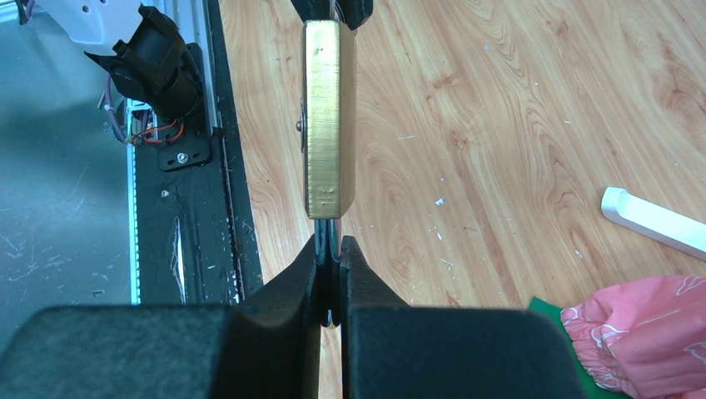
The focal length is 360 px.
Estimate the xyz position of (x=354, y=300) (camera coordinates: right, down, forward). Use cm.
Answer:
(0.1, 2.3, 8.0)

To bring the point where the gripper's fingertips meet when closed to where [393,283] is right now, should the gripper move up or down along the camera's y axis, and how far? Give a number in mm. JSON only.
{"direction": "down", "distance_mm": 77}

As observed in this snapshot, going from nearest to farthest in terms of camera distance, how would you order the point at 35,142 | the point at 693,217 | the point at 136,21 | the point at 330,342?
the point at 330,342, the point at 136,21, the point at 693,217, the point at 35,142

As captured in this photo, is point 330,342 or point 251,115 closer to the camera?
point 330,342

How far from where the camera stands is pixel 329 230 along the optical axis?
0.10m

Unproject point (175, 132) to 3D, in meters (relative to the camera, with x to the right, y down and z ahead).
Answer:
(-0.236, -0.088, 0.481)

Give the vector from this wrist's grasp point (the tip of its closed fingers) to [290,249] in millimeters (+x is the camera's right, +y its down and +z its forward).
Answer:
(-64, 43, 276)

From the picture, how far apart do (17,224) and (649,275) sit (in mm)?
766

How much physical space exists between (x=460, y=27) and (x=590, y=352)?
427 millimetres

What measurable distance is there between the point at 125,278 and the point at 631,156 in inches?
24.55

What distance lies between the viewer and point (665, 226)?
14.64 inches

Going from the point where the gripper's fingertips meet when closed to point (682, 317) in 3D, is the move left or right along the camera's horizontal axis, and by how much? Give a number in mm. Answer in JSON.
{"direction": "right", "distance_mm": 222}

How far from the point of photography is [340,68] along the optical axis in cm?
8.9

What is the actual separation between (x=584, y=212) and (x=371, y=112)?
28.0 centimetres

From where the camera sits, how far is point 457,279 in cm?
39.6

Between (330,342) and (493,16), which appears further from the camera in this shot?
(493,16)

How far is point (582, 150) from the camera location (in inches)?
16.88

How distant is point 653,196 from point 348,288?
0.47m

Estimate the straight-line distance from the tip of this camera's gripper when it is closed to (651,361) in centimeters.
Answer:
27.3

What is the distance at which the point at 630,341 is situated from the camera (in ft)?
0.87

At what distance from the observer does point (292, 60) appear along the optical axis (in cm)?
51.2

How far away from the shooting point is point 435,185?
0.43 meters

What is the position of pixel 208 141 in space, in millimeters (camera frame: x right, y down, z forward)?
(-188, -74, 474)

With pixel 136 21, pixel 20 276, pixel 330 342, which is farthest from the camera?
pixel 20 276

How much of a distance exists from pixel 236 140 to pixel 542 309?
0.42m

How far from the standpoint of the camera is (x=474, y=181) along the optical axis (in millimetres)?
429

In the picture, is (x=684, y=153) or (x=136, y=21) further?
(x=684, y=153)
